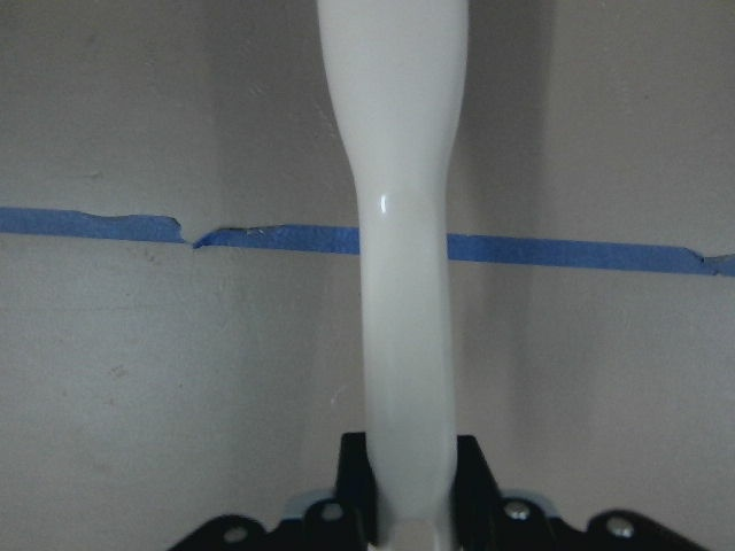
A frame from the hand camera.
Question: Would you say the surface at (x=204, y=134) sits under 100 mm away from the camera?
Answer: No

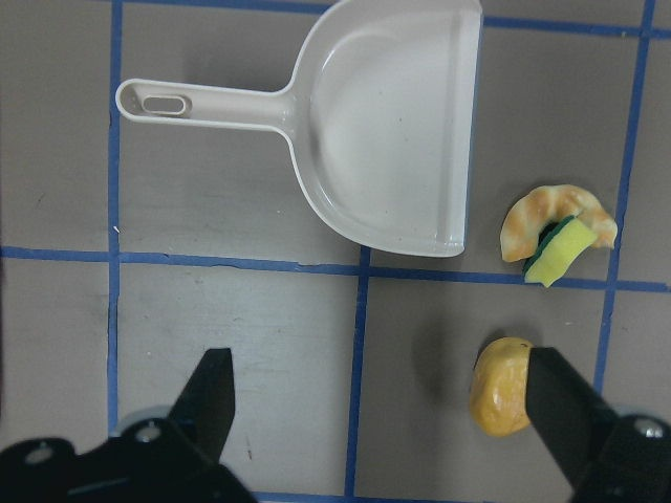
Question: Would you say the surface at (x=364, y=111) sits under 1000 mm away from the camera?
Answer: Yes

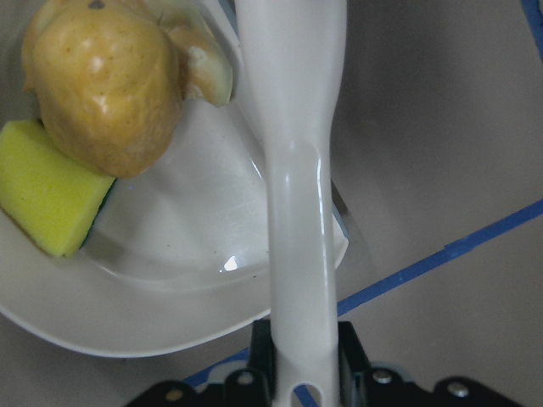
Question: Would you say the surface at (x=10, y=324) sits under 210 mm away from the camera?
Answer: No

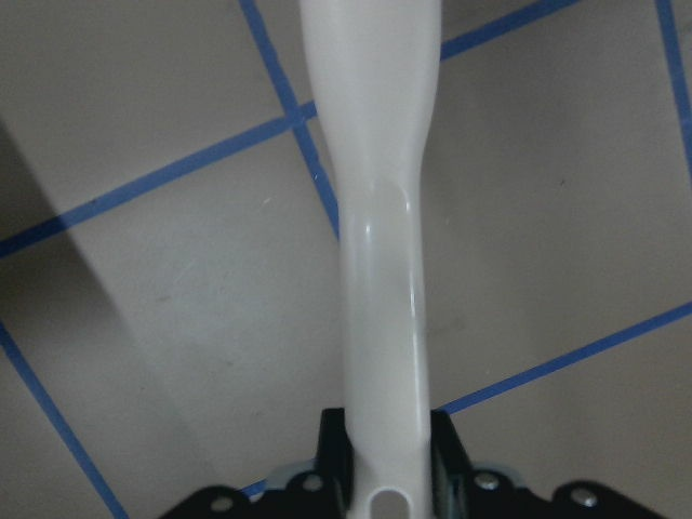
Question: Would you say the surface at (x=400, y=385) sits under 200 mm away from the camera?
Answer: Yes

